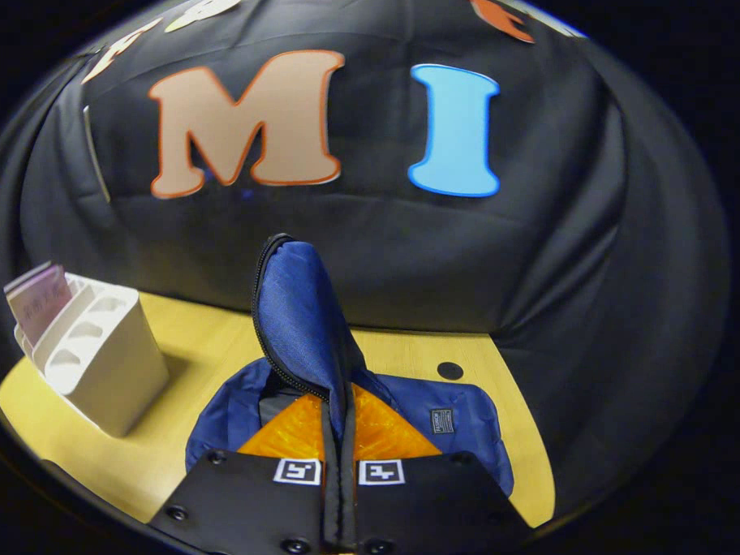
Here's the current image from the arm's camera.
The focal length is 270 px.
depth at pixel 410,166: 16.1 inches
pixel 247,360 camera range: 16.5 inches
camera-nearest of pixel 509,381 and pixel 200,317: pixel 509,381
dist pixel 509,381 to the yellow table at 206,337: 25.0 inches
pixel 410,166 / pixel 457,246 distance: 7.4 inches
estimated depth of the yellow table at 206,337: 18.0 inches
pixel 440,217 z distance from camera: 17.7 inches
